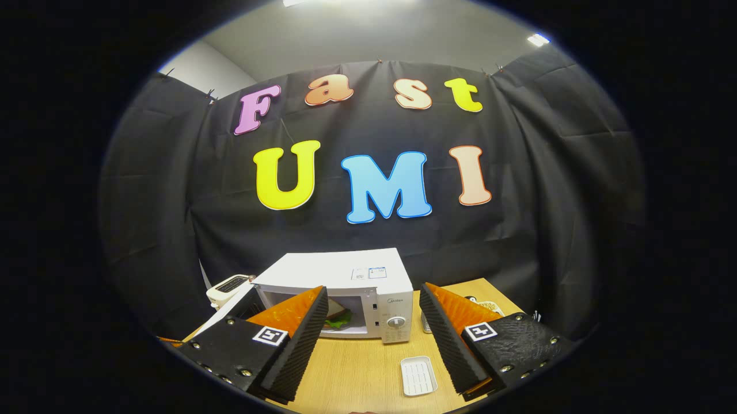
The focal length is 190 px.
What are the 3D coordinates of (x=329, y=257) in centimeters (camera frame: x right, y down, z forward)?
(-13.9, 18.0, 59.7)

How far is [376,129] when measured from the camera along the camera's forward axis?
0.70 metres

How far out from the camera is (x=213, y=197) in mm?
647

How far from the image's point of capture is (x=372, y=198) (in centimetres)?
71.9

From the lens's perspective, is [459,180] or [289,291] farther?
[459,180]

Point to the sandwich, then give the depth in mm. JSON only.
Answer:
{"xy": [338, 318], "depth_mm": 449}

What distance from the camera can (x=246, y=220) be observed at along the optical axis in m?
0.69

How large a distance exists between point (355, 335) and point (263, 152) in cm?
85.7

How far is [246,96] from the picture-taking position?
0.63m

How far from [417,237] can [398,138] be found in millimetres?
474

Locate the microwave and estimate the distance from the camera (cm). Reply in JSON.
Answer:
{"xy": [345, 270], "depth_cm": 47.6}

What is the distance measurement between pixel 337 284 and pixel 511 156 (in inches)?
38.26

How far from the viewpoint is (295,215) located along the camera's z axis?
0.70 m

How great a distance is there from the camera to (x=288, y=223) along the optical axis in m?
0.70

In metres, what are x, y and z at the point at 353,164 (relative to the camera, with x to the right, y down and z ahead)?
(-0.064, -0.209, 0.706)

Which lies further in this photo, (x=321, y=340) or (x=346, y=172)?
(x=346, y=172)

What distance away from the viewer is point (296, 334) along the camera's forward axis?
70 millimetres

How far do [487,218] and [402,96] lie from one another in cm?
74.8
